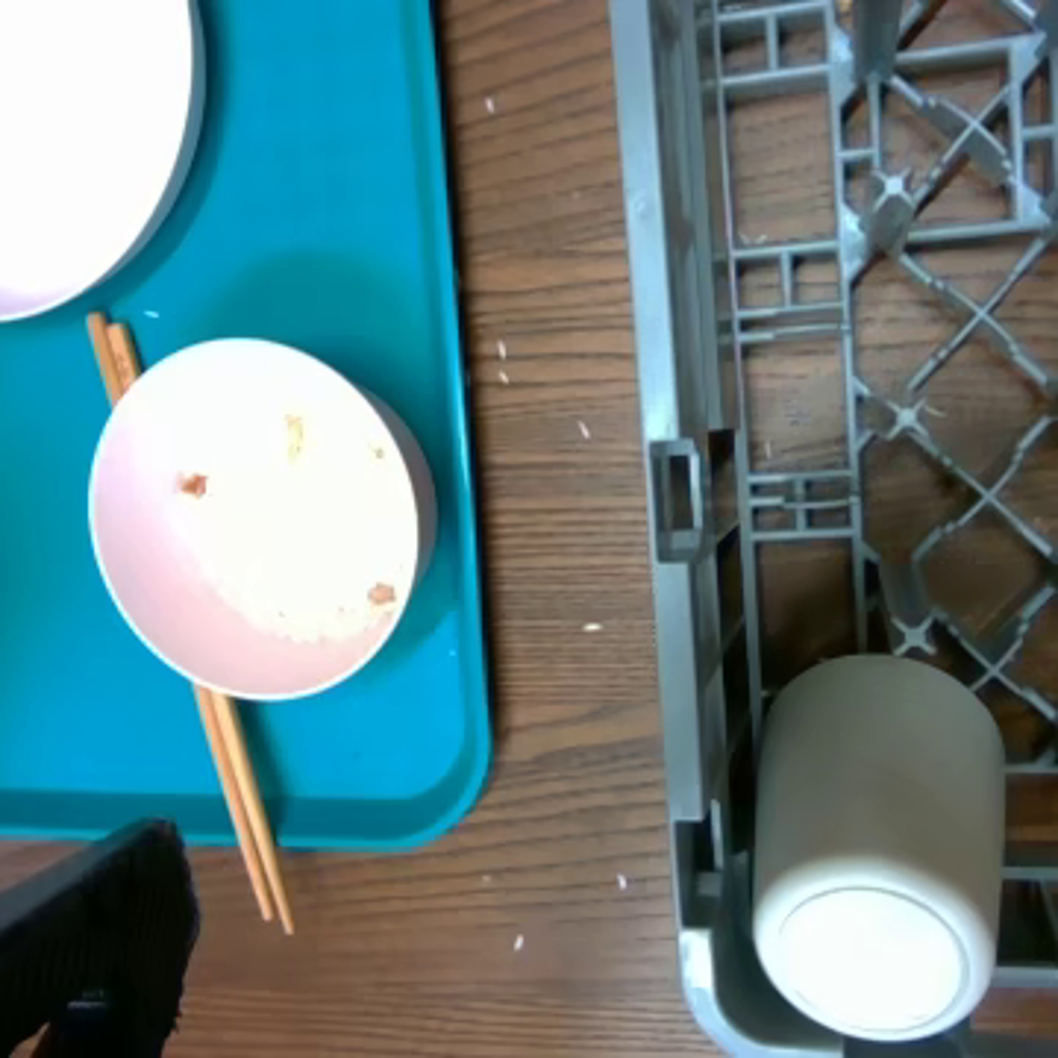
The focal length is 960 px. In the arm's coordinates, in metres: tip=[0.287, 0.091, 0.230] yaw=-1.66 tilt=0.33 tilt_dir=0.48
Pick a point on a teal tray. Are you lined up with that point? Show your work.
Teal tray: pixel (10, 718)
Where the gripper would land: (769, 534)
Error right in the image ≈ -0.320 m
Error up in the image ≈ -0.095 m
Image right, in the arm's axes = (cos(yaw), sin(yaw)) = (cos(-1.66), sin(-1.66)) = (-0.089, -0.996)
Image up, in the arm's axes = (-sin(yaw), cos(yaw)) = (0.996, -0.089)
Move = error right · image right + error up · image up = -0.320 · (-0.089, -0.996) + (-0.095) · (0.996, -0.089) = (-0.066, 0.327) m
Goal = tip + move = (0.287, 0.091) + (-0.066, 0.327) = (0.221, 0.418) m
Distance to move = √((-0.066)² + 0.327²) = 0.334 m
Lined up (within 0.02 m)? 0.334 ≥ 0.02, so no
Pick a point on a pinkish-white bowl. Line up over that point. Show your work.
Pinkish-white bowl: pixel (180, 415)
Where the gripper would land: (769, 534)
Error right in the image ≈ -0.202 m
Error up in the image ≈ 0.036 m
Image right, in the arm's axes = (cos(yaw), sin(yaw)) = (cos(-1.66), sin(-1.66)) = (-0.089, -0.996)
Image up, in the arm's axes = (-sin(yaw), cos(yaw)) = (0.996, -0.089)
Move = error right · image right + error up · image up = -0.202 · (-0.089, -0.996) + 0.036 · (0.996, -0.089) = (0.054, 0.198) m
Goal = tip + move = (0.287, 0.091) + (0.054, 0.198) = (0.341, 0.289) m
Distance to move = √(0.054² + 0.198²) = 0.205 m
Lined up before moving (within 0.02 m)? 0.205 ≥ 0.02, so no
